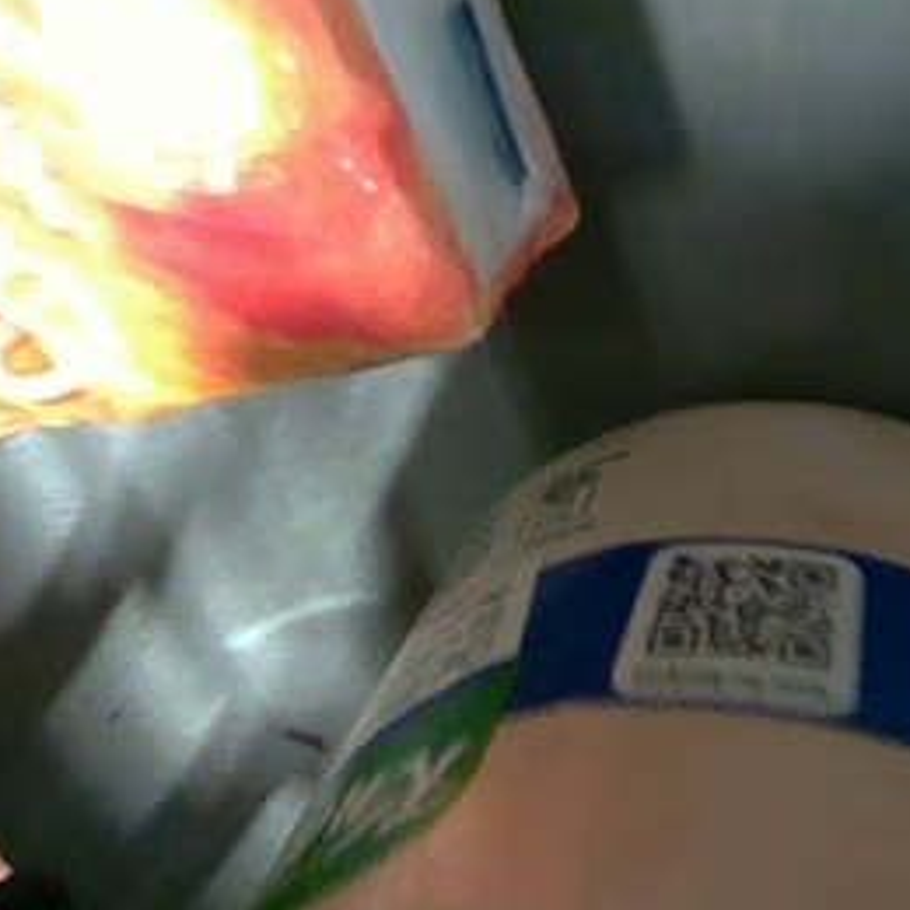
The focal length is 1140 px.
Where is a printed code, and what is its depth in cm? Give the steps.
Location: (747, 607)
Edges: (636, 616), (856, 635)
Apparent size = sqrt((856 - 636)**2 + (635 - 616)**2) = 221 px
True size ~ 1.4 cm
Distance from the camera = focal length * true size / apparent size = 1140 * 1.4 / 221 = 7.2 cm
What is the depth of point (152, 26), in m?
0.06
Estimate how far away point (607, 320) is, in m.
0.10
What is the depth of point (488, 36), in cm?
7.5
